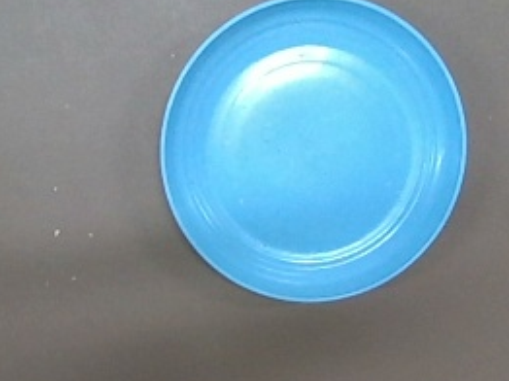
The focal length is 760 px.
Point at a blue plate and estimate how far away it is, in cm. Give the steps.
Location: (313, 140)
Opposite edges: (162, 147), (465, 147)
Size in the image = 465 - 162 = 303 px
True size ≈ 19.7 cm
Depth = focal length * true size / size in the image = 760 * 19.7 / 303 = 49.4 cm
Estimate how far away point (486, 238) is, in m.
0.526
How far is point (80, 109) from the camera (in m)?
0.499
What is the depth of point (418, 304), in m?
0.534
